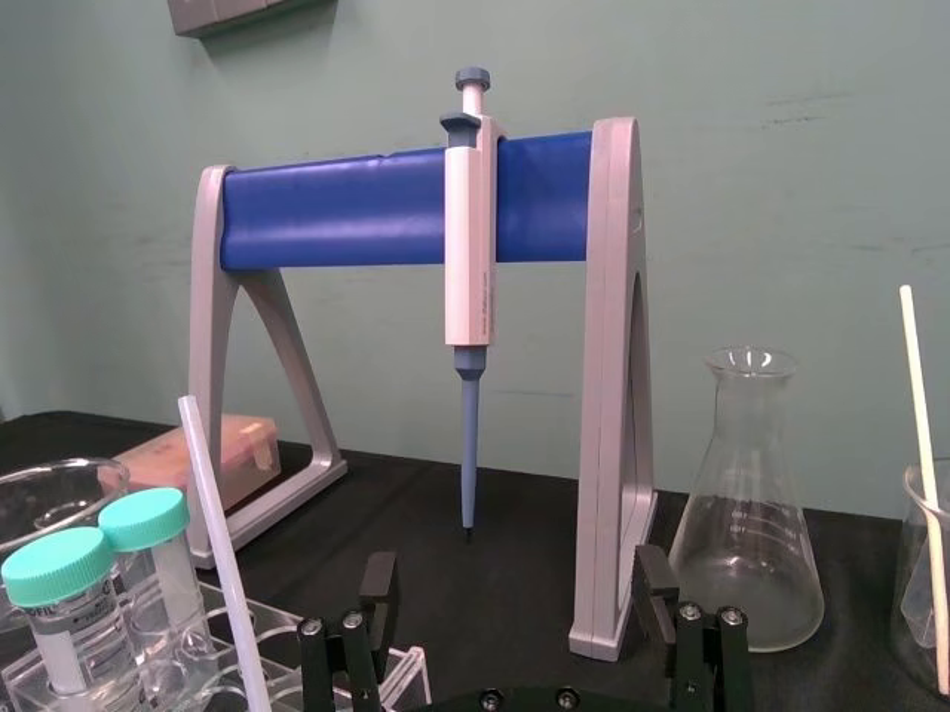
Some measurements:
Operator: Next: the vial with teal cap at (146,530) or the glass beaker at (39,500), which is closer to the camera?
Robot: the vial with teal cap
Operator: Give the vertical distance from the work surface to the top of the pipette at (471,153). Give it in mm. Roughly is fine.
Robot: 296 millimeters
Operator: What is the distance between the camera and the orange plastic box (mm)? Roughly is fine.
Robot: 522 millimeters
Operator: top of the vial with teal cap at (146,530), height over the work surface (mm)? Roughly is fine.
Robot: 127 millimeters
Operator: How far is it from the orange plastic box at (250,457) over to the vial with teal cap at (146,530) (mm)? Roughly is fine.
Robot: 284 millimeters
